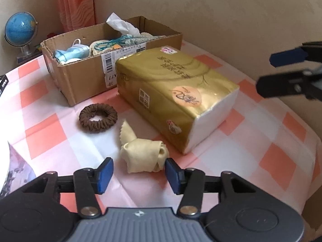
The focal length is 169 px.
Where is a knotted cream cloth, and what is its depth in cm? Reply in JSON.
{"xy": [144, 154], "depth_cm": 14.2}
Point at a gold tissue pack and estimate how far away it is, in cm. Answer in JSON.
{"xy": [175, 96], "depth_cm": 15.3}
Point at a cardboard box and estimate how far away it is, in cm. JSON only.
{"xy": [87, 78], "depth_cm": 21.2}
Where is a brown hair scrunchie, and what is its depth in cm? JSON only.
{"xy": [98, 117], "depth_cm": 21.2}
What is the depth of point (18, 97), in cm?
25.2
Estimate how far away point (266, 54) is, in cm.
24.9
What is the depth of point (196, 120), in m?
0.138
